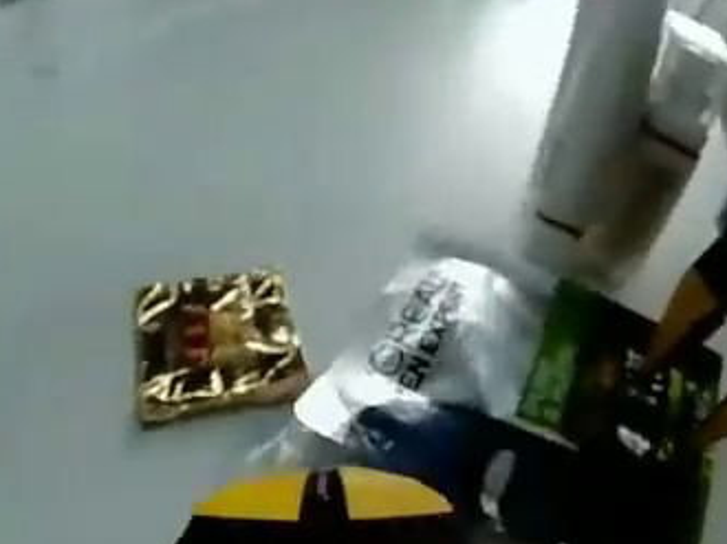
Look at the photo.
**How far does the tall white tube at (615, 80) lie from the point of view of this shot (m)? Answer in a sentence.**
Seen from the camera, the tall white tube at (615, 80) lies at a depth of 0.118 meters.

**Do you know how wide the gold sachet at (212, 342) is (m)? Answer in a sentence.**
The physical width of the gold sachet at (212, 342) comes out to 0.061 meters.

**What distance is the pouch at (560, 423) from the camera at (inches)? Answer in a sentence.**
The camera is separated from the pouch at (560, 423) by 5.5 inches.

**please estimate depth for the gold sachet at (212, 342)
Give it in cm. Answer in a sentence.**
The gold sachet at (212, 342) is at a depth of 17.0 centimeters.

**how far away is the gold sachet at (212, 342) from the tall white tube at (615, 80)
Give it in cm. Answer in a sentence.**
The tall white tube at (615, 80) and the gold sachet at (212, 342) sit about 17.0 centimeters from each other.

